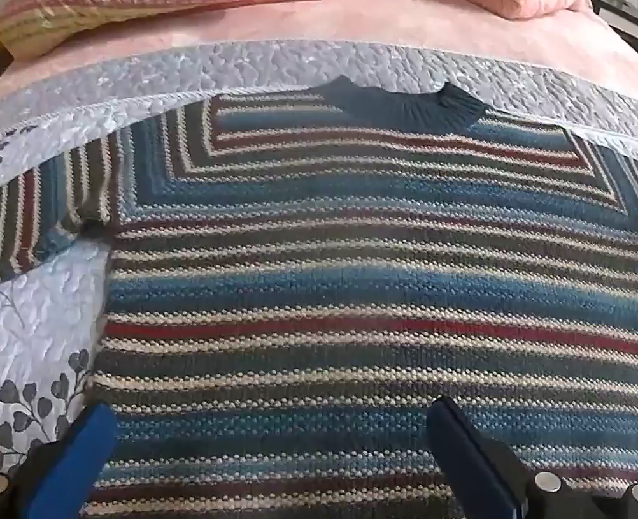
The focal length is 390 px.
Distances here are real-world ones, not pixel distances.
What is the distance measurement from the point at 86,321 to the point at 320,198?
0.216m

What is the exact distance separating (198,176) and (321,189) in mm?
111

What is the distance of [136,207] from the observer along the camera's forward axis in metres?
0.298

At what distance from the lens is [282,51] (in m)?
0.487

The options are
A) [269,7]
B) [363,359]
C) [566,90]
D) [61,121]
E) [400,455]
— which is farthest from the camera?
[269,7]

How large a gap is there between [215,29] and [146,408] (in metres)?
0.593

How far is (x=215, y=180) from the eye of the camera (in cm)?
33.5

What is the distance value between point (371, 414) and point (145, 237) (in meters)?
0.218

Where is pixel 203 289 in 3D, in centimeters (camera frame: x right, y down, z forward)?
(-8.2, 2.1, 27.1)

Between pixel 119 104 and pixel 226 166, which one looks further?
pixel 119 104

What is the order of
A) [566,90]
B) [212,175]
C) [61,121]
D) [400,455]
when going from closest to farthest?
[400,455]
[212,175]
[61,121]
[566,90]

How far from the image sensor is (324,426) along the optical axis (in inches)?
8.69

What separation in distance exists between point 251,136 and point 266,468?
297mm

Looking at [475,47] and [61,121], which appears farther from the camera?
[475,47]

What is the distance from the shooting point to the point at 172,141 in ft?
1.205

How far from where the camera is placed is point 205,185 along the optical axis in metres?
0.329

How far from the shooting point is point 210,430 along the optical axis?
0.216m

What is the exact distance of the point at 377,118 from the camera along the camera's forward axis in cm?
38.5

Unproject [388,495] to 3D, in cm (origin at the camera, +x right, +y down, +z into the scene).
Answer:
(4.5, 13.7, 19.9)

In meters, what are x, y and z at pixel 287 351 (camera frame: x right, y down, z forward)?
(-0.020, 0.059, 0.245)

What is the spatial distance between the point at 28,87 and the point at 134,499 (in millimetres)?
683

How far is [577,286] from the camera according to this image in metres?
0.281

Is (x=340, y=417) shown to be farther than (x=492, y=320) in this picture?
No
